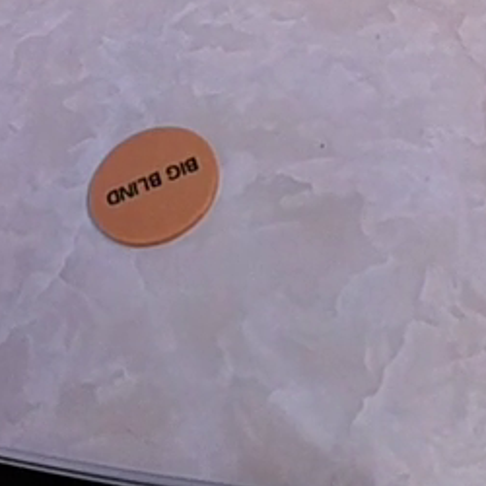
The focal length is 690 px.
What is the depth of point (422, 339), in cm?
20.3
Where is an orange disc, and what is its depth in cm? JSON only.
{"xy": [156, 183], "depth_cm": 23.9}
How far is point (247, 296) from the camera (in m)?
0.218
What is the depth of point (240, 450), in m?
0.197
